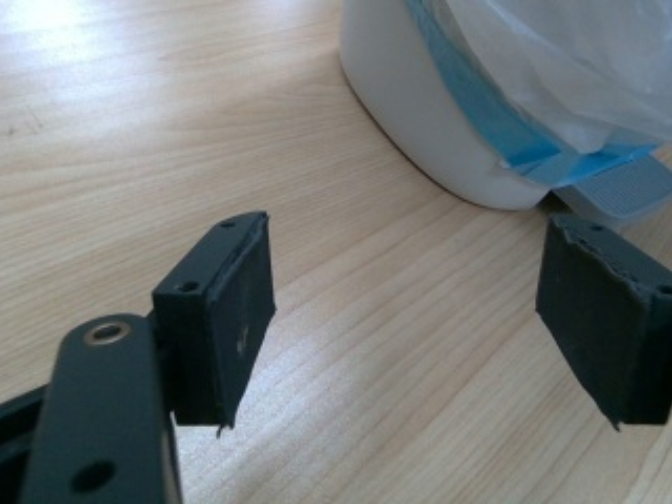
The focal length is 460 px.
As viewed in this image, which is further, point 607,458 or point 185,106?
point 185,106

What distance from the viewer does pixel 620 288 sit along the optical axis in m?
0.075

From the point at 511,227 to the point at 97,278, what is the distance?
0.186 m

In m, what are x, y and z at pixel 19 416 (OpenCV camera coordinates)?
(-0.045, 0.024, 0.069)

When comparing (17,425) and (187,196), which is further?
(187,196)

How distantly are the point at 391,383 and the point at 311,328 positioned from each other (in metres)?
0.037

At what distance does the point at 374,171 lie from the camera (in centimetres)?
23.5

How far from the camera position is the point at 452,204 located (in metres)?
0.229

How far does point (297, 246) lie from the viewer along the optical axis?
7.88 inches

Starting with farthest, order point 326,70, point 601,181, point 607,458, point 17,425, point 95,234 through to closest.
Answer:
point 326,70
point 601,181
point 95,234
point 607,458
point 17,425

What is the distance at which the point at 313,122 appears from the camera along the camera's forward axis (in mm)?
251

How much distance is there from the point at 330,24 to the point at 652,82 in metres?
0.233

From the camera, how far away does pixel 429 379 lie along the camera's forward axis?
0.172m

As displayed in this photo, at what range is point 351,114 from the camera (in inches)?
10.24

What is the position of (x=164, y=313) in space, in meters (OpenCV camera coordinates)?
(-0.028, 0.010, 0.077)

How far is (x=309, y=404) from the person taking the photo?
16.1 centimetres

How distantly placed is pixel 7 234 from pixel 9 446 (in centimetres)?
14.5

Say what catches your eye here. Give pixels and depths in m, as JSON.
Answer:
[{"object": "foot pedal", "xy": [620, 190], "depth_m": 0.210}]
